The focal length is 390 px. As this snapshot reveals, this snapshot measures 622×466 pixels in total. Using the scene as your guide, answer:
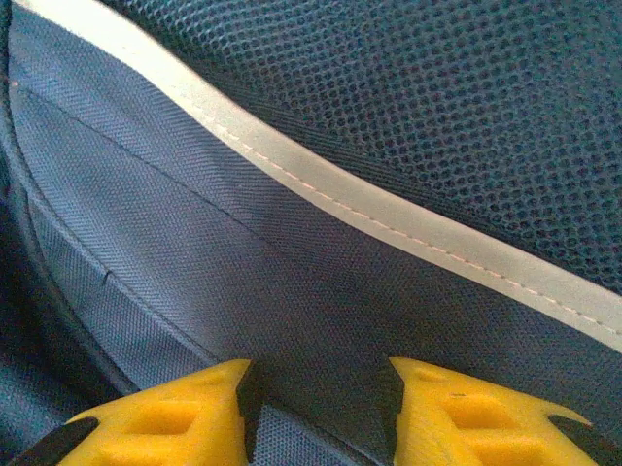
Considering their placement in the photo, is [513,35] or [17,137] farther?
[17,137]

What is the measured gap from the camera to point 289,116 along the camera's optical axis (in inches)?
3.58

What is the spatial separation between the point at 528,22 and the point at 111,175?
0.106 meters

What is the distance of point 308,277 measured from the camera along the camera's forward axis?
0.319 feet

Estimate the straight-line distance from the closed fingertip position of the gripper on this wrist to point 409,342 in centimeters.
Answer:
2.4

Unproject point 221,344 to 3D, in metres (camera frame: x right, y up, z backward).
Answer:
(-0.024, -0.028, -0.102)

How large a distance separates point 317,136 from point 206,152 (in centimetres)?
2.8

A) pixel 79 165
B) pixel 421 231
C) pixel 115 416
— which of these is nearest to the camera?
pixel 115 416

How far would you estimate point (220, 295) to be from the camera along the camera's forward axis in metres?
0.101

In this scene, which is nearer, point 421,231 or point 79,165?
point 421,231

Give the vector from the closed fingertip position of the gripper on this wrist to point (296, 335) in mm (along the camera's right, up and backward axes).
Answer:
(-6, 9, -5)

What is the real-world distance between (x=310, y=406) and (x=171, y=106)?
84 millimetres

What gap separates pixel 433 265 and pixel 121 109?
9.0cm

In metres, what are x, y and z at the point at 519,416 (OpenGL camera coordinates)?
(0.035, -0.030, -0.063)

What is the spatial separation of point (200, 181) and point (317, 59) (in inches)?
1.63

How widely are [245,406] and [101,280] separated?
60 mm

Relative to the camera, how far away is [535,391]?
0.287 feet

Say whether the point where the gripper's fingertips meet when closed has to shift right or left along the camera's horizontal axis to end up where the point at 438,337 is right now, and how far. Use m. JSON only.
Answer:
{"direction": "right", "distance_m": 0.029}

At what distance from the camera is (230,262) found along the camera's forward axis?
100mm

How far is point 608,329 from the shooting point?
0.078m

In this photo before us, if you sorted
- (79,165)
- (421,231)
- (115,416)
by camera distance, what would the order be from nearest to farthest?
1. (115,416)
2. (421,231)
3. (79,165)

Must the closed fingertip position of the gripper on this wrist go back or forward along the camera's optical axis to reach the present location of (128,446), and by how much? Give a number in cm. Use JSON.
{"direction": "back", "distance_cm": 3.5}

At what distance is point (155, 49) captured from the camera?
0.092 metres

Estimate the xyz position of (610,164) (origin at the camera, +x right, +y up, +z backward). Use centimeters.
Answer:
(6.0, 1.4, -7.6)

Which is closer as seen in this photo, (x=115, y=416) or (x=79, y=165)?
(x=115, y=416)

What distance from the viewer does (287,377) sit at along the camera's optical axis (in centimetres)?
9.9

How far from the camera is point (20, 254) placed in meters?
0.119
